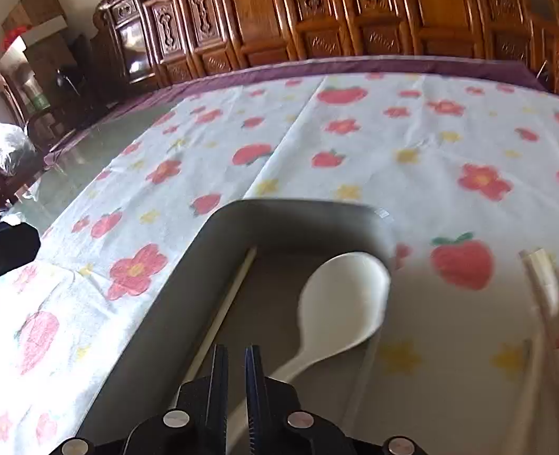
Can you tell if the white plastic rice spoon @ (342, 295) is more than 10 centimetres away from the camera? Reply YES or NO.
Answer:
YES
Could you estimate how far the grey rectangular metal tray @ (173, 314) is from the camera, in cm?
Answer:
Approx. 18.5 centimetres
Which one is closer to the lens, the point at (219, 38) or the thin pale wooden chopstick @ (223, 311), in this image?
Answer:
The thin pale wooden chopstick @ (223, 311)
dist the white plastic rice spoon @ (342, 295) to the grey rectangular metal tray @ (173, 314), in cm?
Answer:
Approx. 10.3 centimetres
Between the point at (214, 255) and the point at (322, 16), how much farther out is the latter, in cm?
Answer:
Approx. 81.0 centimetres
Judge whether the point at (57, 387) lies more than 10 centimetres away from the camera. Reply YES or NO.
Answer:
YES
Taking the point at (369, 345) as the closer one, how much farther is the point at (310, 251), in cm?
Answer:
Approx. 5.3 centimetres
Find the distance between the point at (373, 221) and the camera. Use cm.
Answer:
Approx. 18.6 centimetres
